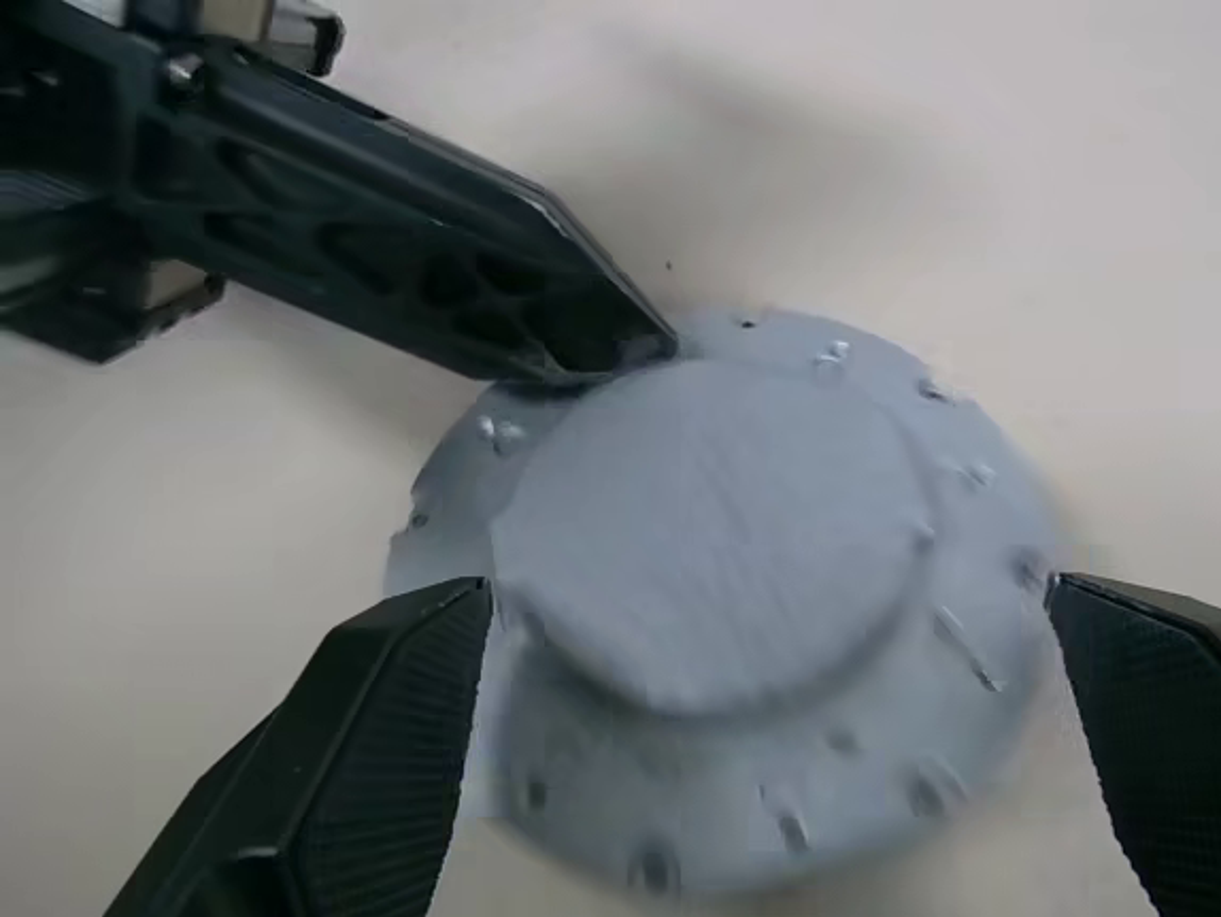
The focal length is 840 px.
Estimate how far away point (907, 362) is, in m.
0.138
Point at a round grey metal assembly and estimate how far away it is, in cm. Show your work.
Position in the image: (762, 552)
Endpoints: (655, 366), (827, 867)
Span in pixels = √((827 - 655)² + (867 - 366)²) = 530 px
True span ≈ 7.3 cm
Distance from the camera = focal length · true span / span in pixels = 840 · 7.3 / 530 = 11.6 cm
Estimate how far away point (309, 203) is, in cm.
11.0
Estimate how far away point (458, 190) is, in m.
0.110
